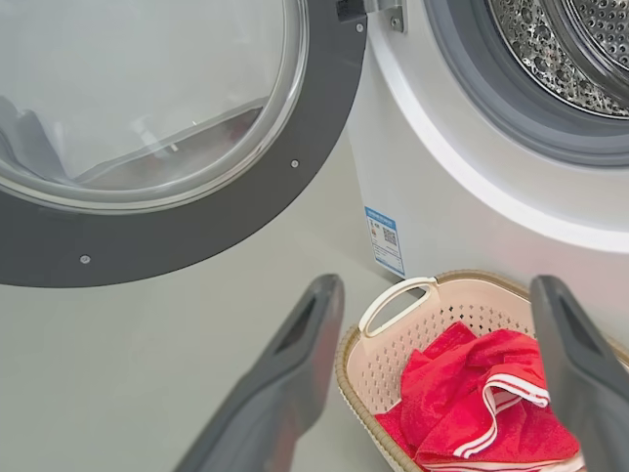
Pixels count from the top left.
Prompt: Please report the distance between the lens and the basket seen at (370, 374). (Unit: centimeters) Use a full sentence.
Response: The basket seen at (370, 374) has a depth from the camera of 49.2 centimeters.

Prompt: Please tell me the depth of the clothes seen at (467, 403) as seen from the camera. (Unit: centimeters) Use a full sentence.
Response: The z-distance from the camera to the clothes seen at (467, 403) is 43.5 centimeters.

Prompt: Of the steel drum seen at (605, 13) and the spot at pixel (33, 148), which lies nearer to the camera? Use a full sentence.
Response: In this photo, of the steel drum seen at (605, 13) and the spot at pixel (33, 148), the one closer to the camera is the spot at pixel (33, 148).

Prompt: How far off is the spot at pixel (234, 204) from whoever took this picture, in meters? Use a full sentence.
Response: Seen from the camera, the spot at pixel (234, 204) lies at a depth of 0.449 meters.

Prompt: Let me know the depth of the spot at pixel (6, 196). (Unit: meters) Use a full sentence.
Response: Along the camera's viewing axis, the spot at pixel (6, 196) is 0.368 meters out.

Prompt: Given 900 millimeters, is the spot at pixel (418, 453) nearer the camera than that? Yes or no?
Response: Yes

